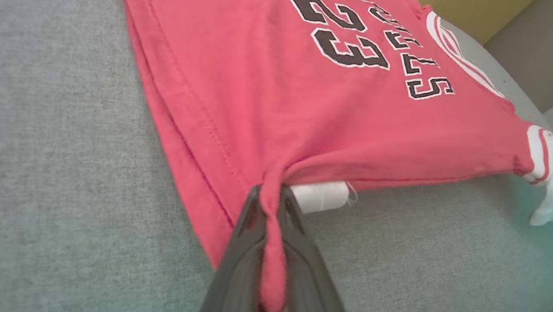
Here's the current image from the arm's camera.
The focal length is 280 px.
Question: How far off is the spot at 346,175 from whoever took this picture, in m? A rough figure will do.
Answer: roughly 0.13 metres

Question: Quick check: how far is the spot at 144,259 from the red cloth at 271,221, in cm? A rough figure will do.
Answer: roughly 6 centimetres

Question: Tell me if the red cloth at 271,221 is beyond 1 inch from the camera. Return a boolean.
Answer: true

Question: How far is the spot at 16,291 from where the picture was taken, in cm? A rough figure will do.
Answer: roughly 9 centimetres

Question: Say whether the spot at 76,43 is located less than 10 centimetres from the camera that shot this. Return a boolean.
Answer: false

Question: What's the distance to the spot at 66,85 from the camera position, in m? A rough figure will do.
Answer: roughly 0.13 metres

